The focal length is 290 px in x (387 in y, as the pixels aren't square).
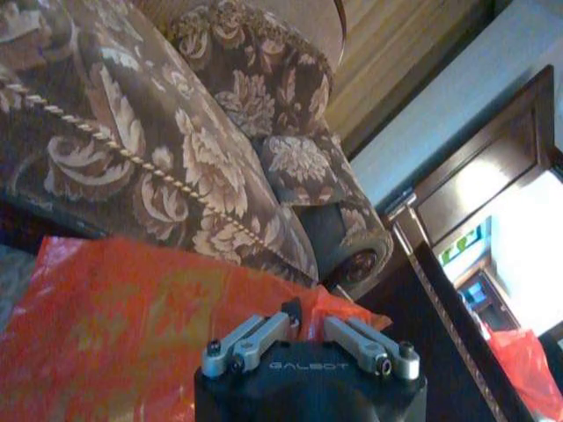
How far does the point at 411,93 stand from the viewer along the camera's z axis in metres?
3.038

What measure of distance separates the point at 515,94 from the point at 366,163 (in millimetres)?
1141

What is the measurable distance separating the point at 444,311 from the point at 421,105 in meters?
2.286

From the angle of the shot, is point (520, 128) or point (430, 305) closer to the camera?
point (430, 305)

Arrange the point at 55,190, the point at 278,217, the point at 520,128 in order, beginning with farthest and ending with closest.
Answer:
1. the point at 520,128
2. the point at 278,217
3. the point at 55,190

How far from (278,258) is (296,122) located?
0.716 meters

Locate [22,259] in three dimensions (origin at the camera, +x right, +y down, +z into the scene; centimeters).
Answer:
(-68.1, 9.3, 73.8)

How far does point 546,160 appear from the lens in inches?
96.71

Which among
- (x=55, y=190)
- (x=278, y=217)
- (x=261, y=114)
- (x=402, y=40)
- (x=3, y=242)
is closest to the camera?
(x=55, y=190)

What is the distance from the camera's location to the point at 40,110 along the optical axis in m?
0.469

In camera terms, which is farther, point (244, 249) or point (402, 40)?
point (402, 40)

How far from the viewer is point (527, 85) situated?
199.6cm

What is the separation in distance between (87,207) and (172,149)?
0.625 ft

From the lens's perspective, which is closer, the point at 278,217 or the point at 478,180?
the point at 278,217

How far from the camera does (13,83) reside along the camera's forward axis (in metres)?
0.440

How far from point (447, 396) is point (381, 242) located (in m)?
0.846

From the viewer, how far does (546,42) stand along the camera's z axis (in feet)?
6.543

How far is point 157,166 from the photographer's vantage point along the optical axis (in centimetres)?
61.5

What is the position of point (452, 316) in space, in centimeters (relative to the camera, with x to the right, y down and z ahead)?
(31.5, 14.6, 53.3)

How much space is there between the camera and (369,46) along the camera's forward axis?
8.339 ft

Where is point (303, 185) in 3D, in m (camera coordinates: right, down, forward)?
(0.083, -0.089, 1.245)

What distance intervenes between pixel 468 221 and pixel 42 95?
9.718ft

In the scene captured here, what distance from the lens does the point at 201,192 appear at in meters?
0.705
